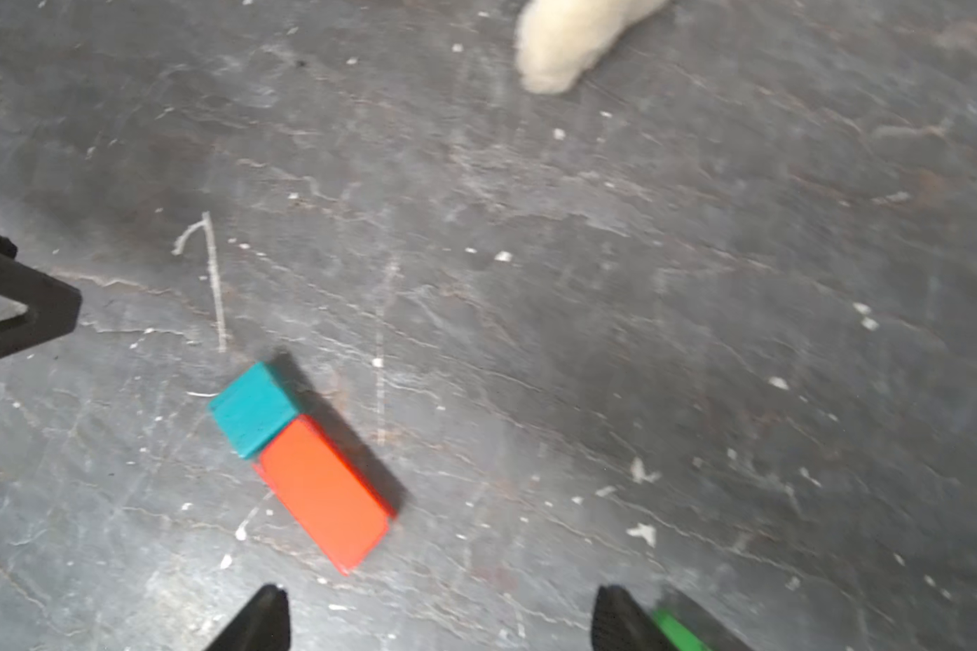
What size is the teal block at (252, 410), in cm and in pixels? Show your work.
True span ≈ 3.0 cm
Endpoints: (224, 432), (283, 388)
Span in the image = sqrt((283 - 224)^2 + (432 - 388)^2) = 74 px
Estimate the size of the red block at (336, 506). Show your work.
True span ≈ 6.0 cm
Endpoints: (275, 437), (372, 548)
Span in the image = sqrt((372 - 275)^2 + (548 - 437)^2) = 147 px
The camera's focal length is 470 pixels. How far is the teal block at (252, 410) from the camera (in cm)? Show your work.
Distance = focal length * true span / span in the image = 470 * 3.0 / 74 = 19.1 cm
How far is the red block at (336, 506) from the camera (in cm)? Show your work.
Distance = focal length * true span / span in the image = 470 * 6.0 / 147 = 19.2 cm
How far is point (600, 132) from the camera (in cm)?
23.9
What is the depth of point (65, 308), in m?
0.170
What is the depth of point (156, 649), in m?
0.205
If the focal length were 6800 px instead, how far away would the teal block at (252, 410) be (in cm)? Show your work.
Distance = focal length * true span / span in the image = 6800 * 3.0 / 74 = 275.7 cm
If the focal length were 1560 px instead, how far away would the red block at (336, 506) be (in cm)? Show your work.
Distance = focal length * true span / span in the image = 1560 * 6.0 / 147 = 63.7 cm
